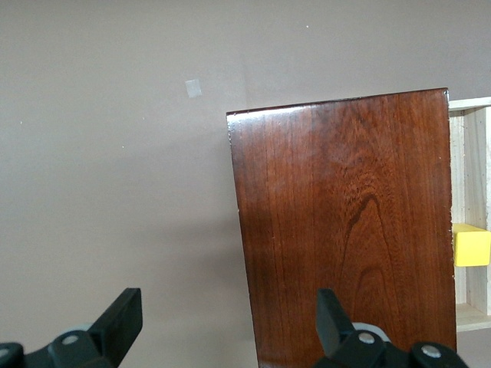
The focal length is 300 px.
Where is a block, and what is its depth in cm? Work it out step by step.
Position in the image: (470, 246)
Edges: (471, 225), (471, 266)
Size in pixels = 266 − 225 = 41 px
Actual size ≈ 5.8 cm
Distance = focal length × actual size / size in pixels = 300 × 5.8 / 41 = 42.4 cm
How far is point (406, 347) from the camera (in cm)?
37.4
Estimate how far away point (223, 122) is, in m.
0.537
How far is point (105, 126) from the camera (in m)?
0.532
